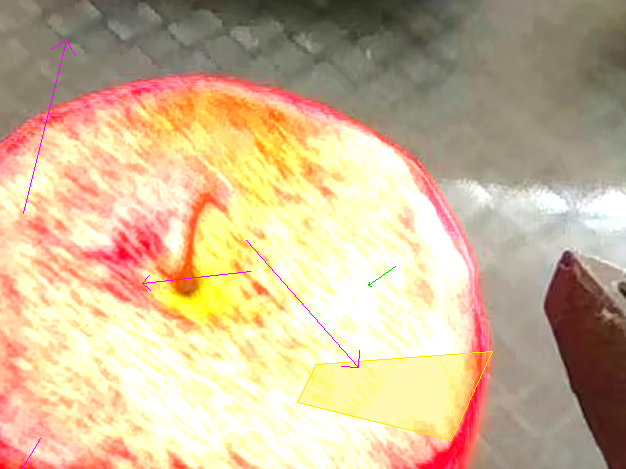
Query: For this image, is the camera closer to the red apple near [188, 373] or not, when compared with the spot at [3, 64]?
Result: yes
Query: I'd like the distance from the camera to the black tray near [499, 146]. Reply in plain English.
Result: 8.5in.
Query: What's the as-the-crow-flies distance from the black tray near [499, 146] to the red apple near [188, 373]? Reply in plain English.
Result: It comes to 5.3in.
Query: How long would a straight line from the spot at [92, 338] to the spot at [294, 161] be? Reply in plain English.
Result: Around 1.3in, point to point.
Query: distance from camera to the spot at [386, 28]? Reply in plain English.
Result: About 9.2in from the camera.
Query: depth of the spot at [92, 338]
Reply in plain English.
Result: Close to 4.0in.
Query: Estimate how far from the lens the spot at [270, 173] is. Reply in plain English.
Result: Roughly 4.5in from the viewpoint.
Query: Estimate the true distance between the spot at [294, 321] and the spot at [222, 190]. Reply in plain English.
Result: Just about 0.8in.
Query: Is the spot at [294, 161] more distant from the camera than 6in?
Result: no
